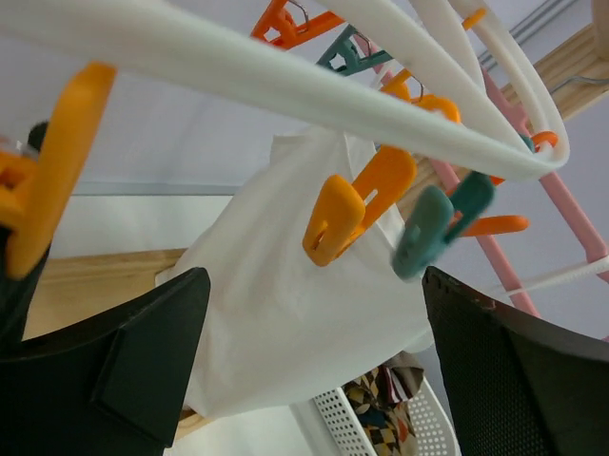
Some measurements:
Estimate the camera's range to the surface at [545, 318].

~74.2 centimeters.

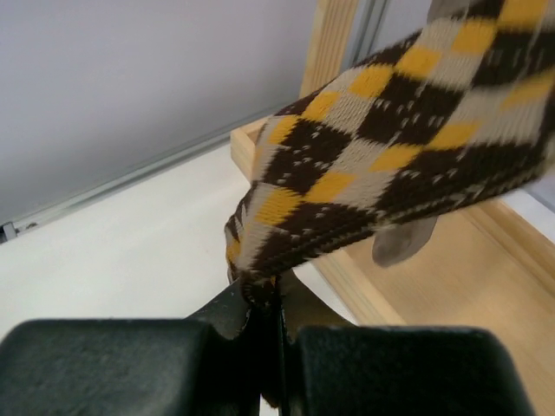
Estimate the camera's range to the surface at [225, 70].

~50.0 centimeters.

